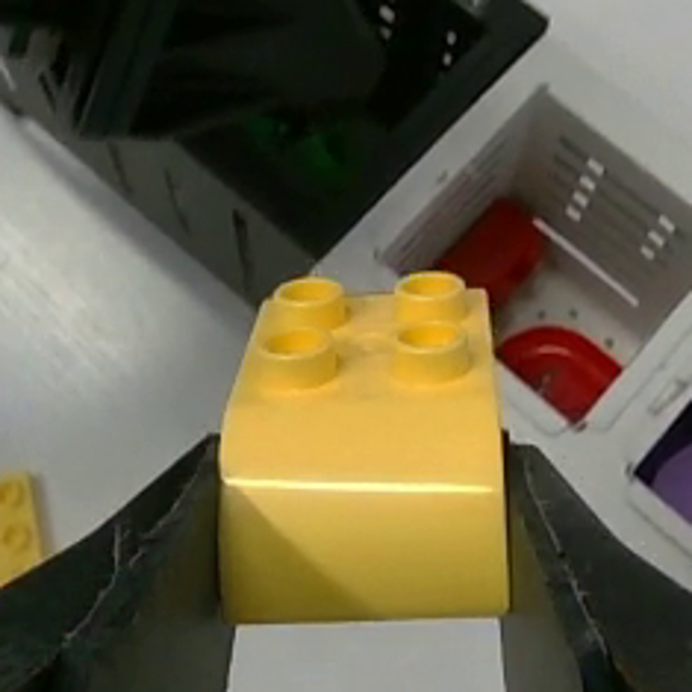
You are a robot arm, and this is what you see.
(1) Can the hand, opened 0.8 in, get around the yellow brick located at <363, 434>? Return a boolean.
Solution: false
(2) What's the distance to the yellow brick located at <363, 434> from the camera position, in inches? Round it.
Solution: 5 in
